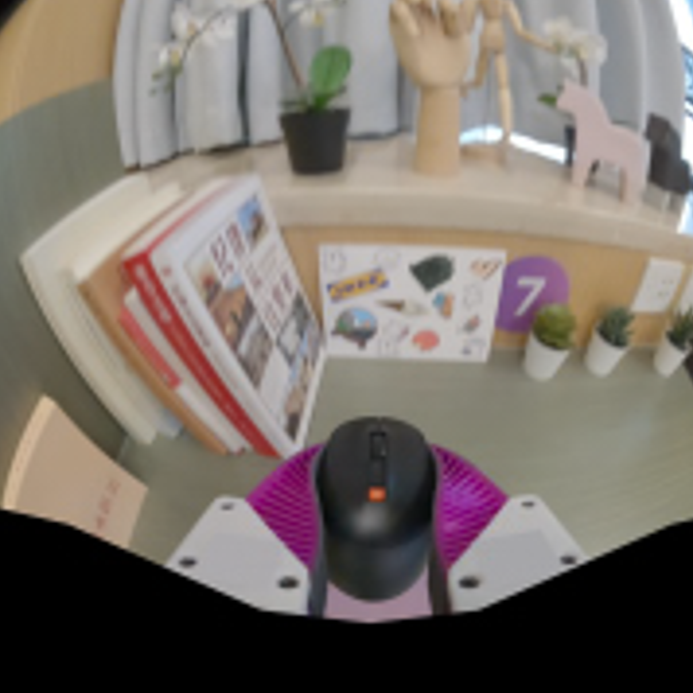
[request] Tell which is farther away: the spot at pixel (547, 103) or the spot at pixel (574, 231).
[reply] spot at pixel (547, 103)
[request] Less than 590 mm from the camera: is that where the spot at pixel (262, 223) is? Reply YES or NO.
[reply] YES.
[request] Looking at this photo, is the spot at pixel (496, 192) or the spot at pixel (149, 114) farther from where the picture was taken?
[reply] spot at pixel (149, 114)
